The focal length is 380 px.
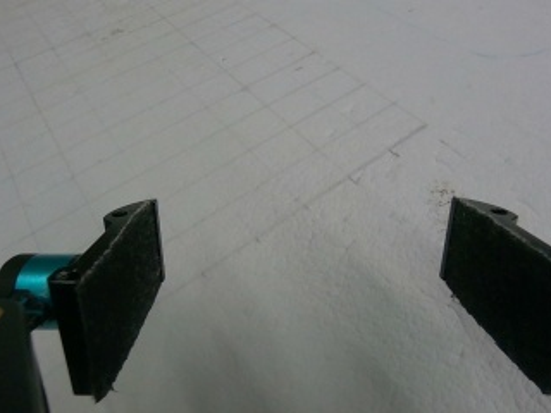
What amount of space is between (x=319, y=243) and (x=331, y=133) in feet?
0.190

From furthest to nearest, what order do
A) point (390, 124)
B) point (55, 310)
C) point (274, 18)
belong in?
point (274, 18), point (390, 124), point (55, 310)

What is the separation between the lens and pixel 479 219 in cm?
8.5

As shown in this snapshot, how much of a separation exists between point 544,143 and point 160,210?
16.3 centimetres

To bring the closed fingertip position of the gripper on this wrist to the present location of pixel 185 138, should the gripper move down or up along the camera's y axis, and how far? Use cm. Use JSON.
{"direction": "up", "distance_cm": 3.9}

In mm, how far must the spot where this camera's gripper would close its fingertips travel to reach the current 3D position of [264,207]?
39

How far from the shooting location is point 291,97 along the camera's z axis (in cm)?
18.8

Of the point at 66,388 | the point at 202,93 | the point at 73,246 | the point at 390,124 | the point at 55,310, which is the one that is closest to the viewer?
the point at 55,310

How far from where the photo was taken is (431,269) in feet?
0.427

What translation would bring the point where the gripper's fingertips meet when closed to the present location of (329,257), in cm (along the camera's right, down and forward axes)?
(1.4, 1.2, 2.2)

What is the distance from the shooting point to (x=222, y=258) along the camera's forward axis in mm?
137

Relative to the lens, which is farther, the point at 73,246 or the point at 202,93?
the point at 202,93

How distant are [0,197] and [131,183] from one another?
6.0cm

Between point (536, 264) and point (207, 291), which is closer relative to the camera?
point (536, 264)

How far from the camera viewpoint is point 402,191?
0.150 m

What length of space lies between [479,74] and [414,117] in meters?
0.048

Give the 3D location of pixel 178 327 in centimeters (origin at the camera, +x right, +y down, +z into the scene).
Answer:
(-3.2, 4.0, 12.3)

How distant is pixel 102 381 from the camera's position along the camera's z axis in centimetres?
6.7

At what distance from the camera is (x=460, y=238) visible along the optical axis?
0.303 feet

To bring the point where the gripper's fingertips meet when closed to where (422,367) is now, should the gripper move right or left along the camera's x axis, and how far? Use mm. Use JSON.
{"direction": "right", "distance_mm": 39}

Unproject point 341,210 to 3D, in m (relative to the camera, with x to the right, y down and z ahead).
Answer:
(0.026, 0.002, 0.147)

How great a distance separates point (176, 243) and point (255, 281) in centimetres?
3.5

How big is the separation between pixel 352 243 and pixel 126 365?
0.086 metres

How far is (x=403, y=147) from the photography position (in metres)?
0.164

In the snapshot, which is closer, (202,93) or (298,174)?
(298,174)

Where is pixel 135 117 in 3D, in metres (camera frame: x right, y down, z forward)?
(-0.071, -0.045, 0.187)

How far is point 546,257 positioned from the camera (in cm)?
6.7
